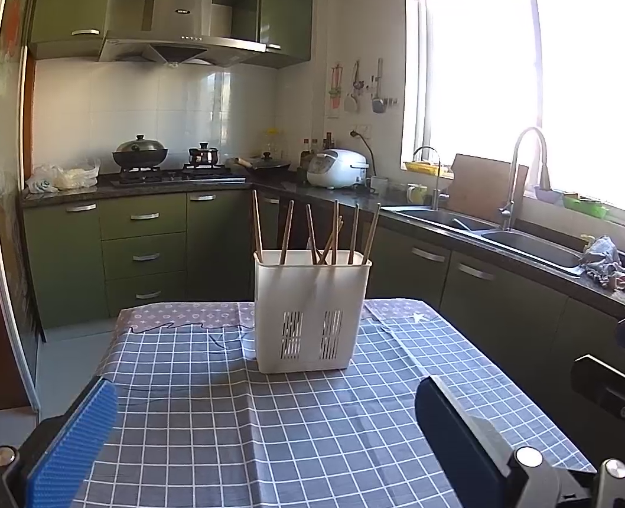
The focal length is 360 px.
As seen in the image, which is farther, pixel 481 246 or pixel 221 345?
pixel 481 246

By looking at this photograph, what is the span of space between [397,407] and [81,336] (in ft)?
6.12

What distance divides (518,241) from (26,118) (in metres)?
2.50

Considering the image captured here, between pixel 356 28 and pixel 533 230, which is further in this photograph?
pixel 356 28

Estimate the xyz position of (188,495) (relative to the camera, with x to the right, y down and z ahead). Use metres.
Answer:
(-0.107, 0.219, 0.263)

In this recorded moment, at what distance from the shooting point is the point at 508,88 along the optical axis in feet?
4.62

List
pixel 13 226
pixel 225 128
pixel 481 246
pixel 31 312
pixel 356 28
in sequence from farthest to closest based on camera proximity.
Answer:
pixel 225 128
pixel 356 28
pixel 31 312
pixel 13 226
pixel 481 246

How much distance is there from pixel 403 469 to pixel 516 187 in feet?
4.35

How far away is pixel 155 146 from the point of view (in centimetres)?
182.2

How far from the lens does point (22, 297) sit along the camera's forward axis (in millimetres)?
1252

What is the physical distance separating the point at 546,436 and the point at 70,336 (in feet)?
6.81

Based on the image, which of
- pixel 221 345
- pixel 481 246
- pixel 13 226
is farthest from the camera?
pixel 13 226

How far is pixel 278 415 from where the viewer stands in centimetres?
39.1

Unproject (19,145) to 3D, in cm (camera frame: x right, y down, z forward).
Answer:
(-147.4, -60.3, 136.2)

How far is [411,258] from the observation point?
3.959 ft

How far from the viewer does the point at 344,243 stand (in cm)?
148.1

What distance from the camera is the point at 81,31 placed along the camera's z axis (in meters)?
1.34

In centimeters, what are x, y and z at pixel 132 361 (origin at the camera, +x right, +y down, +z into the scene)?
(-25.2, 15.1, 45.3)

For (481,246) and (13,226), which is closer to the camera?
(481,246)

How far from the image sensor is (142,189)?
1.67m

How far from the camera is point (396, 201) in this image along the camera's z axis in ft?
5.45

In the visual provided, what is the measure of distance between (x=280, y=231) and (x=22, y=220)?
4.397 feet

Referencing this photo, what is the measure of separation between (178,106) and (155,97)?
0.17 metres
